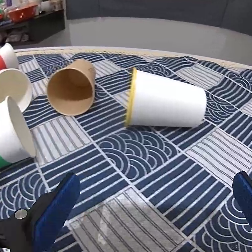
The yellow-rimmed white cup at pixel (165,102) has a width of 0.06 metres.
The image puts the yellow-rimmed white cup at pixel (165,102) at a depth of 0.21 metres.
